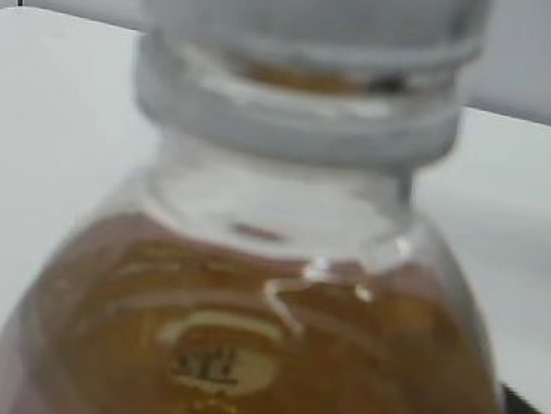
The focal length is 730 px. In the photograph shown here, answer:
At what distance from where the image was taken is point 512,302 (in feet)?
1.32

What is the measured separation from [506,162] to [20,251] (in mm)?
358

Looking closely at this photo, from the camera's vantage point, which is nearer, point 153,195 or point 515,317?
point 515,317

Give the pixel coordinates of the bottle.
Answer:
(244, 372)

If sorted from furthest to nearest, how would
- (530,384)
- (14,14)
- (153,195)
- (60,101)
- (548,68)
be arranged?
1. (14,14)
2. (548,68)
3. (60,101)
4. (153,195)
5. (530,384)

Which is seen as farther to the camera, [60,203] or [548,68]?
[548,68]

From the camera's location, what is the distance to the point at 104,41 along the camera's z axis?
661 millimetres

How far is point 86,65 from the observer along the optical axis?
1.981 feet

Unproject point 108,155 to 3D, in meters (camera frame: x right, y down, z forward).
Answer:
(-0.108, -0.034, 0.471)

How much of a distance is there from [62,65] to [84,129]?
0.408ft

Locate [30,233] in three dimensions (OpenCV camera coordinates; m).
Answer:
(-0.129, 0.014, 0.382)

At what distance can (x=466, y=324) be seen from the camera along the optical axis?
1.213 feet

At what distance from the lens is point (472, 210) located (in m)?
0.48

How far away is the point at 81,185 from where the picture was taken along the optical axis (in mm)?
434

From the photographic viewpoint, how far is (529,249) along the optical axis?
453 millimetres

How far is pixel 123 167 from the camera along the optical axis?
46.0cm

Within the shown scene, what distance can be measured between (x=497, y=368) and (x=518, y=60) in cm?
35.1

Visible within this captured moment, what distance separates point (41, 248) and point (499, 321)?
23.6cm
